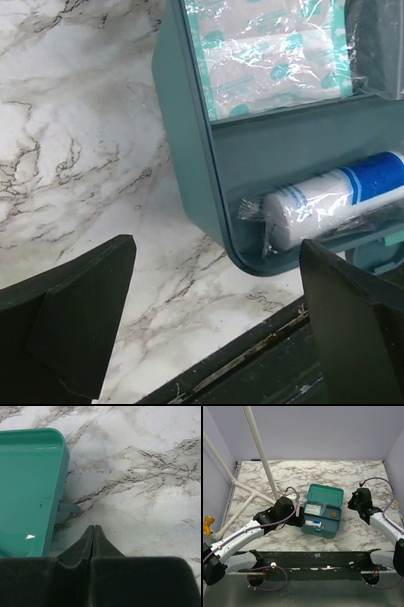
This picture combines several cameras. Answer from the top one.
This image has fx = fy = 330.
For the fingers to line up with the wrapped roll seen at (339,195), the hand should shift 0.064 m right.
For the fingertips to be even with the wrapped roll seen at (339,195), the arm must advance 0.031 m.
